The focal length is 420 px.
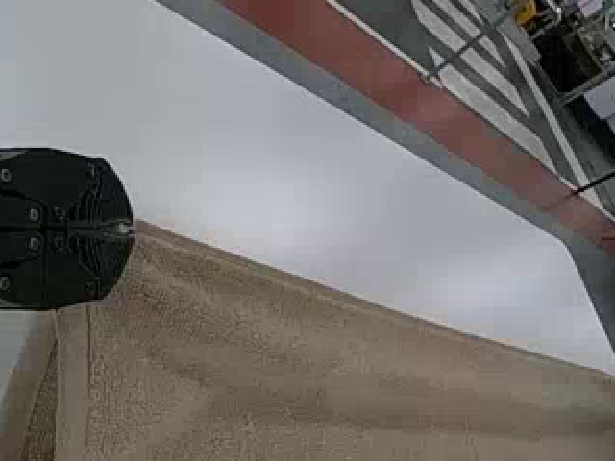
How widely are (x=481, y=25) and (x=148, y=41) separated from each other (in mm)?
7103

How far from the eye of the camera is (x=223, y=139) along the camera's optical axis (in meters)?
0.40

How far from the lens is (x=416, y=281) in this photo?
50.9 centimetres

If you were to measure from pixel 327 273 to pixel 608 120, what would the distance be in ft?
29.82

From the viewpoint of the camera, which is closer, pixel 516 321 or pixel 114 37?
pixel 114 37

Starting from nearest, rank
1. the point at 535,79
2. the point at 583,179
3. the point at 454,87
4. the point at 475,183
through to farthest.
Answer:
the point at 475,183, the point at 454,87, the point at 583,179, the point at 535,79

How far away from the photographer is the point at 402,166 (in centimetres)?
60.1

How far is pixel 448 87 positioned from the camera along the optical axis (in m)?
3.85

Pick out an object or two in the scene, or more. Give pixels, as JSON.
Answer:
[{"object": "towel", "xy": [325, 356]}]

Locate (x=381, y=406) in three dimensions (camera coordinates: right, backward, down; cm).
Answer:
(6.3, -36.4, 15.1)

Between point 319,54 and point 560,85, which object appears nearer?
point 319,54

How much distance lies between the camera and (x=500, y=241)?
2.344 feet

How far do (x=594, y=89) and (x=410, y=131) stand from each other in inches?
256.46

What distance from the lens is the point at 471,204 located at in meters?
0.70

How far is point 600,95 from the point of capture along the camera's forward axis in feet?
24.54

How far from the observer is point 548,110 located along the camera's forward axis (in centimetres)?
672.0

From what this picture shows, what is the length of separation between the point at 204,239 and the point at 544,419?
452mm

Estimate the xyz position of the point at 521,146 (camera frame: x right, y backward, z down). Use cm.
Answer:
(226.0, -460.3, -88.9)
